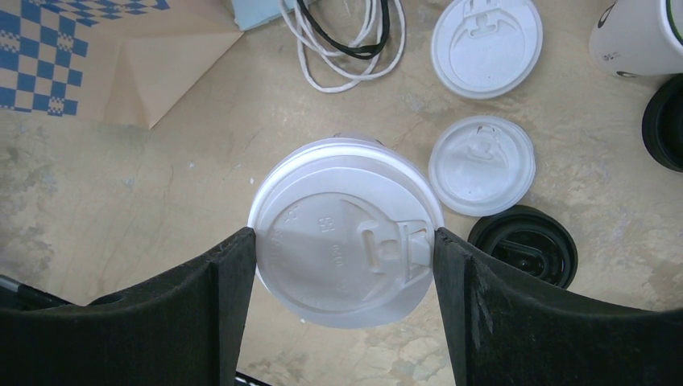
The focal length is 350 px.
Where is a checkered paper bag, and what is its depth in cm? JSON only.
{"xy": [105, 59], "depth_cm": 29.6}
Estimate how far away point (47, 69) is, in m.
0.252
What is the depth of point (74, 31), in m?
0.260
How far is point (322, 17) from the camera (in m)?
0.330
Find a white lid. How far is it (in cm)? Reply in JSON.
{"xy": [487, 39], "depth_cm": 28.5}
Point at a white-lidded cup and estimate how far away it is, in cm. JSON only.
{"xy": [636, 40], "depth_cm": 23.0}
